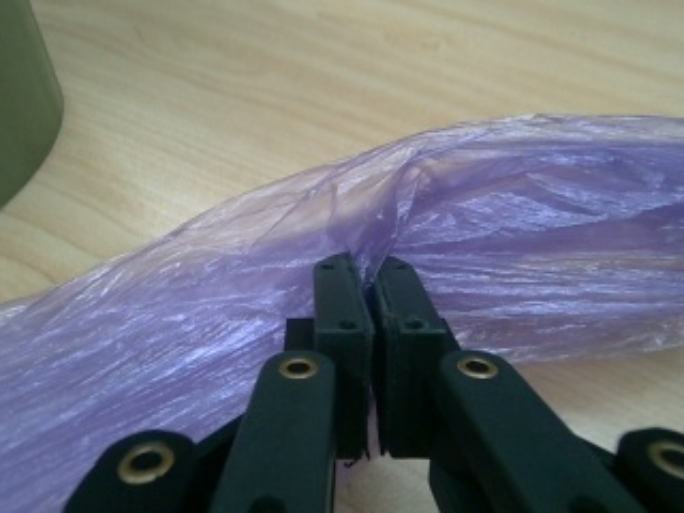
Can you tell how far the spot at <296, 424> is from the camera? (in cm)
5.7

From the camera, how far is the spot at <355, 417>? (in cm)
7.7

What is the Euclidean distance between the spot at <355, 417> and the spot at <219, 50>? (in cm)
19.9

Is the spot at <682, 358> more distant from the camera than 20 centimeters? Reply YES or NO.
NO

